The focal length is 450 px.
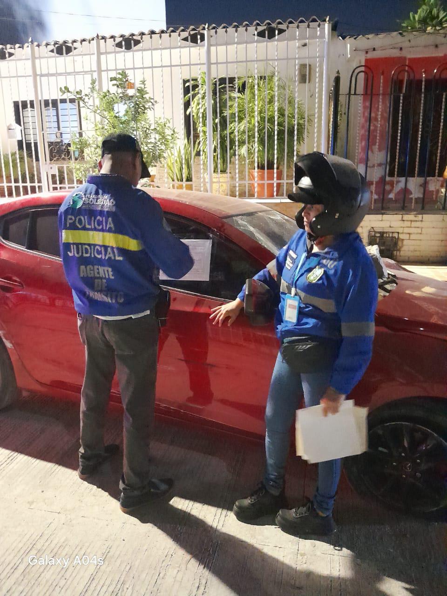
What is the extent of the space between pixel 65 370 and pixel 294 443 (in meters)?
1.45

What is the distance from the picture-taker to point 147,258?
6.89 ft

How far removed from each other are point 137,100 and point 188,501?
4966 millimetres

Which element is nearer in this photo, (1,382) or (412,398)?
(412,398)

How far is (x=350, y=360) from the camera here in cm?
176

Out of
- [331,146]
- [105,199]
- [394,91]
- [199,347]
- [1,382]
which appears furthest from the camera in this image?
[394,91]

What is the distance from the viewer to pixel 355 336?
175 cm

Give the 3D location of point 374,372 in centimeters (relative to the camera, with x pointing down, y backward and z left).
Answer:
(35, -211, -70)

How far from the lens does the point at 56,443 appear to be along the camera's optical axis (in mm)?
2883

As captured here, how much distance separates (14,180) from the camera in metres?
9.37

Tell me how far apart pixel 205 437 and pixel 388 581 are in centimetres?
135

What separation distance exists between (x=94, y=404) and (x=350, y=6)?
1146 centimetres

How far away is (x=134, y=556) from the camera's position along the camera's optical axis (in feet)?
6.69

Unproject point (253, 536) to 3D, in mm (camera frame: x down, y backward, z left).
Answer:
(1142, -2164, -144)

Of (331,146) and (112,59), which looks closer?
(331,146)

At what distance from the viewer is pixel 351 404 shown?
186 centimetres

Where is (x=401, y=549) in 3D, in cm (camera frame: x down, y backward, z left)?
(116, -208, -82)

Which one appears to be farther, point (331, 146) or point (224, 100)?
point (224, 100)

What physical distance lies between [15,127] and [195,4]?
5.72 m

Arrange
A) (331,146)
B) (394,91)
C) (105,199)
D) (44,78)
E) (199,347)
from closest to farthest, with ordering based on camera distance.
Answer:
(105,199), (199,347), (331,146), (394,91), (44,78)

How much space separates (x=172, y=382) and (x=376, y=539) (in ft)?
4.16

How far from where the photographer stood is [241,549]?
2.09 meters

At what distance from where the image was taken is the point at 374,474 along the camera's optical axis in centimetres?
225
